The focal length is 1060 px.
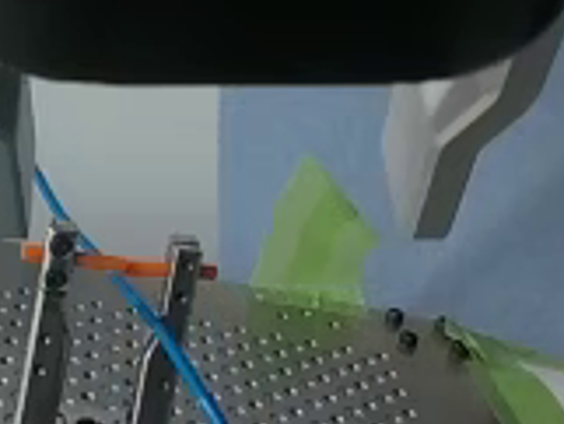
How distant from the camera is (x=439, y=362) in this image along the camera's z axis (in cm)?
61.5

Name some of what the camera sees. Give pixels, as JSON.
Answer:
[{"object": "orange band", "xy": [124, 257]}]

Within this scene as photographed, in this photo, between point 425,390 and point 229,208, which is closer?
point 425,390

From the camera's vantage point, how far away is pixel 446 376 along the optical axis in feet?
1.959

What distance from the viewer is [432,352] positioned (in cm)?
62.3

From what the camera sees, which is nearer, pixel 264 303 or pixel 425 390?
pixel 425 390

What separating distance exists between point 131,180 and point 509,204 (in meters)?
0.383

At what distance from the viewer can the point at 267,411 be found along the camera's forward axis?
0.507m

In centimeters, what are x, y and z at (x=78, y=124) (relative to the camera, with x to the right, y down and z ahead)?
(-20.4, -8.9, 105.9)

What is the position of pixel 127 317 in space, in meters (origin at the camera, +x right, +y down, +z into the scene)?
(-0.082, 0.056, 0.566)

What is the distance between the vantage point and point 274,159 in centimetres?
91.5

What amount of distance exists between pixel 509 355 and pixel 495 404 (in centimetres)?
7.8

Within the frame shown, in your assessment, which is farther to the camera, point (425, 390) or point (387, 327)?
point (387, 327)

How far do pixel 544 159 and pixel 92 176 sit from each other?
0.434 metres

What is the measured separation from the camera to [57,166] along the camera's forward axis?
1.070 meters

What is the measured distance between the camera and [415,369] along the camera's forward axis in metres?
0.596

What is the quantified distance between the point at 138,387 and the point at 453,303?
0.639 metres

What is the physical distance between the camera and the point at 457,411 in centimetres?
56.0
